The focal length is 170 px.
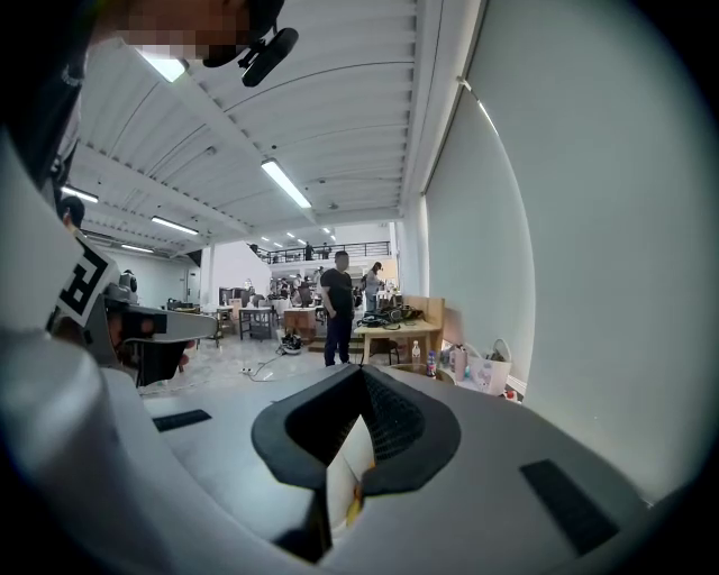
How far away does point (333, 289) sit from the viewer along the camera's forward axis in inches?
80.86

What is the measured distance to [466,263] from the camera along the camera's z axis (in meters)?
1.283

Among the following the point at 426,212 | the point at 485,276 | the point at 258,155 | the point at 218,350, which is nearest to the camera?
the point at 485,276

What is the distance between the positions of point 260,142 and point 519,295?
107.19 inches

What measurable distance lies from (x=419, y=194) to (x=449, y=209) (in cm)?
94.8

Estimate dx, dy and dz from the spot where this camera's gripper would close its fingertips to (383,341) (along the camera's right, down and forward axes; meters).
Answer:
(0.274, 0.684, 1.917)

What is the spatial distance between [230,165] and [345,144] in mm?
1559

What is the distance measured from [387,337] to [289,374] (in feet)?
4.833

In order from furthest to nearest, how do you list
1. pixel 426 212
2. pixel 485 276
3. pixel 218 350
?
pixel 218 350, pixel 426 212, pixel 485 276

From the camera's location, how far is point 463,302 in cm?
136.3

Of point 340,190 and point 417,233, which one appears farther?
point 340,190

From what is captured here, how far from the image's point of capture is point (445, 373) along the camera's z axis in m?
1.120

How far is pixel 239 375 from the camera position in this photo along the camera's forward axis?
1799 millimetres

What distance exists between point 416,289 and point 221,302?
16.399 feet

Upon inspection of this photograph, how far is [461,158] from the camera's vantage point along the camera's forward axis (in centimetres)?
109.1

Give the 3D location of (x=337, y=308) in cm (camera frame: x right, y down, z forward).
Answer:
(-29.8, 32.1, 206.2)

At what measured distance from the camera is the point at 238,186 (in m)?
2.176

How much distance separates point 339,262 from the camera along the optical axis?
2144 millimetres

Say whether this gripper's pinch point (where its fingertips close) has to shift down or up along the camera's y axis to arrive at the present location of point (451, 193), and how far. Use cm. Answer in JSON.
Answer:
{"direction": "up", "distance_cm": 89.4}

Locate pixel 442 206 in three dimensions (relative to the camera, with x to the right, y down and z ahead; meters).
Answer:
(0.873, -0.831, 1.673)

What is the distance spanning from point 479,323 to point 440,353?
471 mm

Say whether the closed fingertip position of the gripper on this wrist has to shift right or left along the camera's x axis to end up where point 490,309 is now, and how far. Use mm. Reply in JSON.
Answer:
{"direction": "right", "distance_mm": 883}

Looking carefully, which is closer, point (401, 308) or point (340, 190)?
point (401, 308)

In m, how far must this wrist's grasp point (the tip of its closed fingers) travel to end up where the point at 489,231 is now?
1.247

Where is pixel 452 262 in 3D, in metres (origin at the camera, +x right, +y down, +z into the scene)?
(0.887, -0.196, 1.559)

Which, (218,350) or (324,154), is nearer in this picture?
(324,154)

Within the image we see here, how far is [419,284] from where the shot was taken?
2.257m
